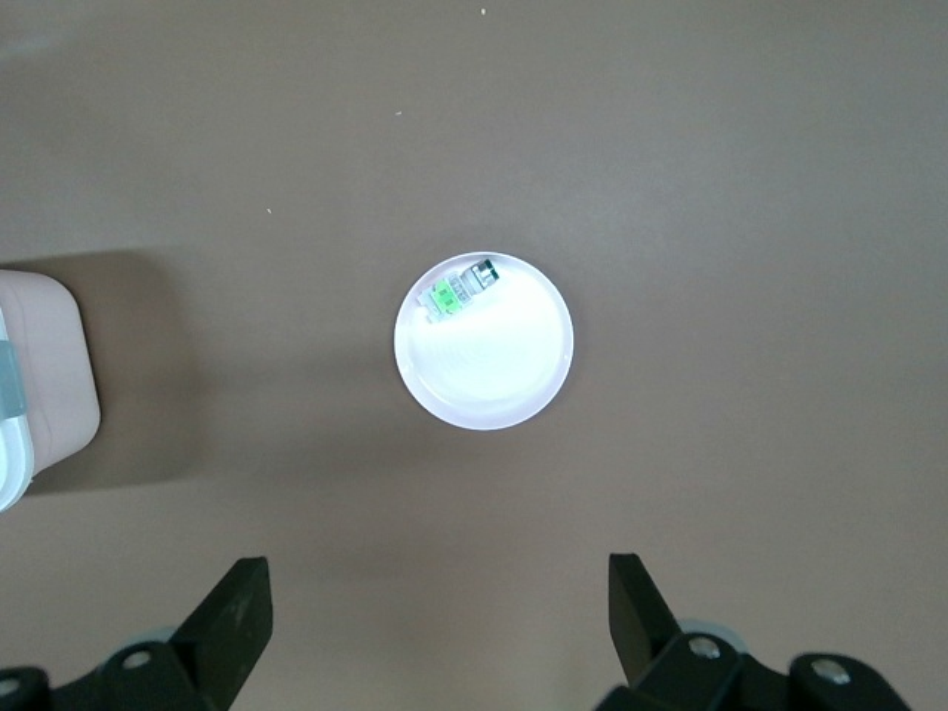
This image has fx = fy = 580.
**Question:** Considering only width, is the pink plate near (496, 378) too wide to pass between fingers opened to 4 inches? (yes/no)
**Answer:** yes

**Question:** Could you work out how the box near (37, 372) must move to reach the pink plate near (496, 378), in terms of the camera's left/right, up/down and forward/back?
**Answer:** 16.8 inches right, 0.3 inches down, 3.5 inches forward

